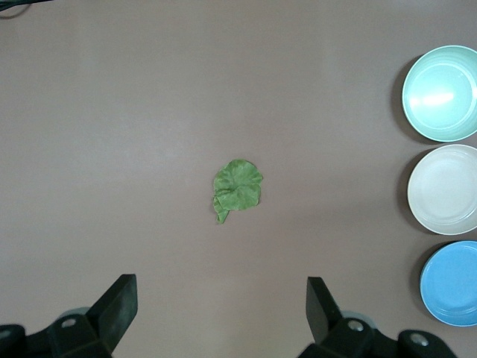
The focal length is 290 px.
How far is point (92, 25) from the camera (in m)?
0.616
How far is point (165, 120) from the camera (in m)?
0.633
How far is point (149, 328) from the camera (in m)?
0.679
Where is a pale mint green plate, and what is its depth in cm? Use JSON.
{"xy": [440, 89], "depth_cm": 61.4}
